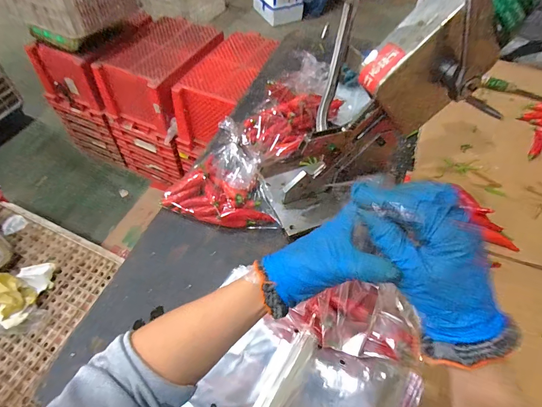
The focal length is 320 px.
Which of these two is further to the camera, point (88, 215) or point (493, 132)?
point (88, 215)

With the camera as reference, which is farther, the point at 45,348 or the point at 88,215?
the point at 88,215

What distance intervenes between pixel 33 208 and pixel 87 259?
1125mm

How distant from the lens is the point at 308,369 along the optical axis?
47.2 centimetres

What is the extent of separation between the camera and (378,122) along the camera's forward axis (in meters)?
0.59

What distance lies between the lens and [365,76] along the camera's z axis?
20.20 inches

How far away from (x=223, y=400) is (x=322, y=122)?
0.50m

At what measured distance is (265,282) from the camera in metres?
0.29

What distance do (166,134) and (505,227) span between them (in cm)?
124.1

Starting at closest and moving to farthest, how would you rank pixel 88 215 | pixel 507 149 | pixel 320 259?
pixel 320 259 < pixel 507 149 < pixel 88 215

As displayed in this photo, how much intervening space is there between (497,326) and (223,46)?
1.46m

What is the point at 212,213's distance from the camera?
62.6 cm

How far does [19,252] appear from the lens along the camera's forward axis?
802 mm

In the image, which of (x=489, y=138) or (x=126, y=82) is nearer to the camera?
(x=489, y=138)

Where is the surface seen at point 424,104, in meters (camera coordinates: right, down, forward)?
(0.251, -0.163, 0.569)

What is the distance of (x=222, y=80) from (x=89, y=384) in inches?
49.52

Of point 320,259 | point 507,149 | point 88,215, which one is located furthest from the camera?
point 88,215

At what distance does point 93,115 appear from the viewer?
5.254 ft

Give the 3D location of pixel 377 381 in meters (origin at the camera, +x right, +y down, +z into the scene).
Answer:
(0.154, 0.260, 0.473)

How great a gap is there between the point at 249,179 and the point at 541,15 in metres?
0.87

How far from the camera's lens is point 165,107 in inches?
52.12

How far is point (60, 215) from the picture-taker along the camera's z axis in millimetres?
1613

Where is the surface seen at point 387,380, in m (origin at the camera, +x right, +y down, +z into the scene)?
(0.167, 0.258, 0.473)
